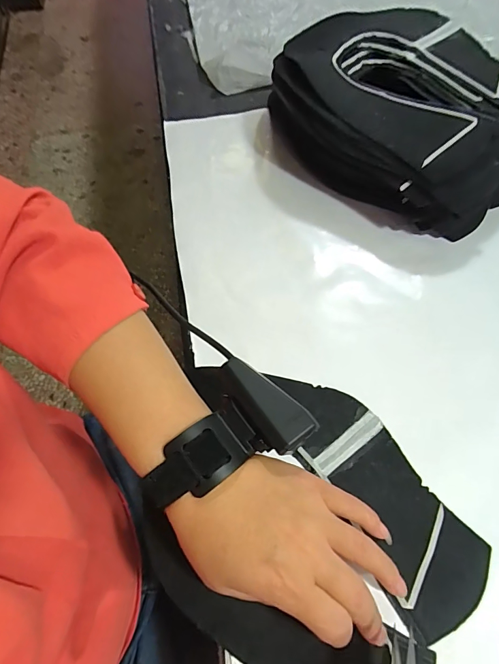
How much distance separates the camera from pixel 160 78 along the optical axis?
0.56 m

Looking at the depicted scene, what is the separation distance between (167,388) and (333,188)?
0.31 meters

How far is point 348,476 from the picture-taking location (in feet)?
0.87

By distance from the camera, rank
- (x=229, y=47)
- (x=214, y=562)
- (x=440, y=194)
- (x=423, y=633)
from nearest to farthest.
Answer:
1. (x=214, y=562)
2. (x=423, y=633)
3. (x=440, y=194)
4. (x=229, y=47)

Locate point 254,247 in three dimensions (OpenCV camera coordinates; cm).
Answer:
(0.7, -8.1, 38.8)

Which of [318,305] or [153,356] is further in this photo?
[318,305]

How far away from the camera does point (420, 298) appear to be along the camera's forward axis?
0.34 metres

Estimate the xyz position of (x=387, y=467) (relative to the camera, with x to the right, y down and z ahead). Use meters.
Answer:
(0.102, 0.101, 0.264)

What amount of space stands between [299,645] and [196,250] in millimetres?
340

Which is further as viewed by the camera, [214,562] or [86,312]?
[86,312]

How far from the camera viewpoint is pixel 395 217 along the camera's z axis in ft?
1.29

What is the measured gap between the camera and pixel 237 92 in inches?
21.09

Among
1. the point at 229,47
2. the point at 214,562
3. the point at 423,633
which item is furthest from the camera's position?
the point at 229,47

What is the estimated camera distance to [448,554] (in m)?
0.23

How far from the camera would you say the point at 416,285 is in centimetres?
35.1

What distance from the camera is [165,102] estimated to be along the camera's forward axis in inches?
20.90

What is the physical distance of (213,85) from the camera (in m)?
0.55

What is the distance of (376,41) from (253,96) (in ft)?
0.53

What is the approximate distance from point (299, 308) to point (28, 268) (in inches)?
8.19

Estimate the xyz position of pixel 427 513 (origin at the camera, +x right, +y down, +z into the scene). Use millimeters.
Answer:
(126, 129, 247)

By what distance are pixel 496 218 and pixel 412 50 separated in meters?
0.19

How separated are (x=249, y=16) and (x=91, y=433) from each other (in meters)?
0.67

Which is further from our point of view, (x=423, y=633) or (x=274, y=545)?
(x=423, y=633)
